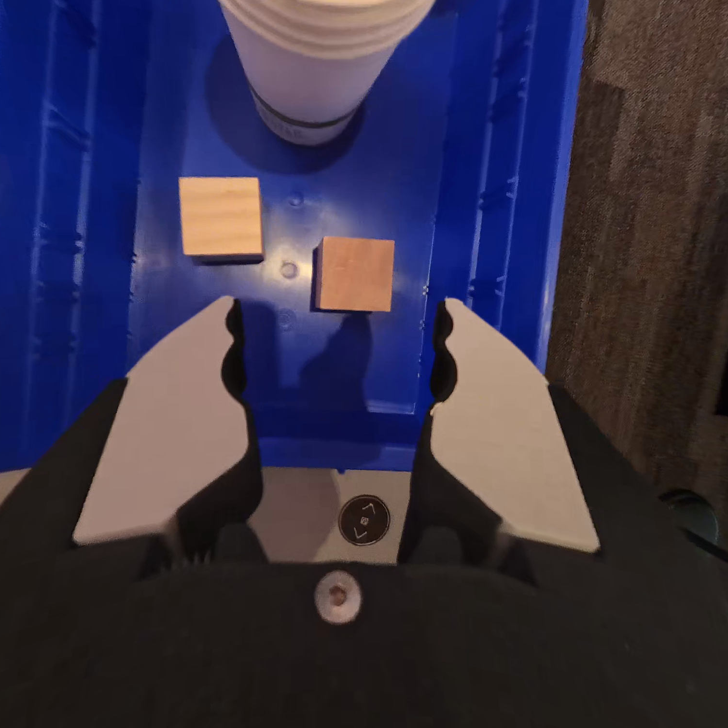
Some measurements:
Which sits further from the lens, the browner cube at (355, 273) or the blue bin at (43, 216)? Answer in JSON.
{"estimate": "browner cube"}

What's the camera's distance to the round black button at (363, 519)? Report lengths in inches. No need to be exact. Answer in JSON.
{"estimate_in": 11}

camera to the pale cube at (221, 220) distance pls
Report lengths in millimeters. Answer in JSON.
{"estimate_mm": 187}

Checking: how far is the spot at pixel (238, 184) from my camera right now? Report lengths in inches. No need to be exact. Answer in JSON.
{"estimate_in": 7}

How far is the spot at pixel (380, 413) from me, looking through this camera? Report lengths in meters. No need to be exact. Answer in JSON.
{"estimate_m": 0.26}

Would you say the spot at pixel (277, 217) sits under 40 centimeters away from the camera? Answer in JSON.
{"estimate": true}

